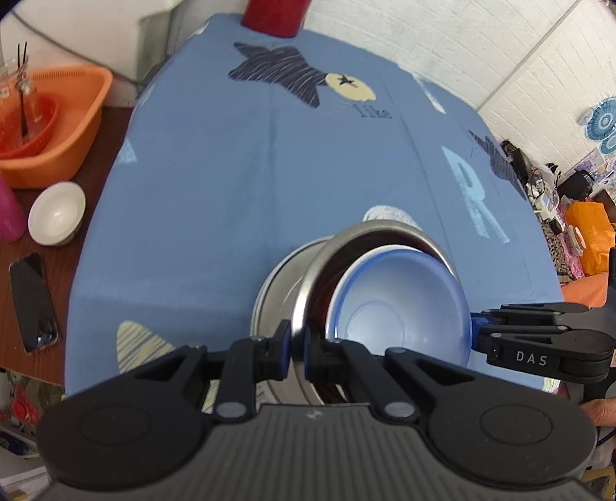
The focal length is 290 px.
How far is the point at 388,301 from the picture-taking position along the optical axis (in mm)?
181

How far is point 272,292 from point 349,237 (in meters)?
0.070

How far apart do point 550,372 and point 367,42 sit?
0.830 m

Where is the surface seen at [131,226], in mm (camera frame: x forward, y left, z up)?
(220, 169, 28)

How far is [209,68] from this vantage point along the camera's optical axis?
0.355m

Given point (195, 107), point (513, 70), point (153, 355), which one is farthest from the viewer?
point (513, 70)

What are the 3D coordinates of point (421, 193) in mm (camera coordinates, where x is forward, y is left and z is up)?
(404, -155, 94)

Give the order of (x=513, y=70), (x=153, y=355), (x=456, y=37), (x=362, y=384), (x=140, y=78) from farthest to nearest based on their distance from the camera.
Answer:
(x=513, y=70) > (x=456, y=37) > (x=140, y=78) > (x=153, y=355) > (x=362, y=384)

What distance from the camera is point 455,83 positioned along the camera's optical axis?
73.4cm

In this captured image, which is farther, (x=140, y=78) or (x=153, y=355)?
(x=140, y=78)

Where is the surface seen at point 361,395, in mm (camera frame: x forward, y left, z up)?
(73, -12, -39)

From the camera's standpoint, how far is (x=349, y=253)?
16.5 cm

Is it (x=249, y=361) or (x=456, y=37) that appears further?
(x=456, y=37)

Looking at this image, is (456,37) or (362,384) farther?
(456,37)

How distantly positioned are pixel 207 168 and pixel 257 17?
1.494ft

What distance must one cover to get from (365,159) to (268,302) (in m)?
0.272

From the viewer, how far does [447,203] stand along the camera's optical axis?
0.423 meters

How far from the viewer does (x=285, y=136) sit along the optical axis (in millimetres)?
343

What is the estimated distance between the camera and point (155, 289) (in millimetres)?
209

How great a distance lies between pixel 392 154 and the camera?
1.377 ft

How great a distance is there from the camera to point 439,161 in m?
0.477

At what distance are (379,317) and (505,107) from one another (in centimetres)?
108.3

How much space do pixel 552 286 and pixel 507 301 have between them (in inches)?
10.12
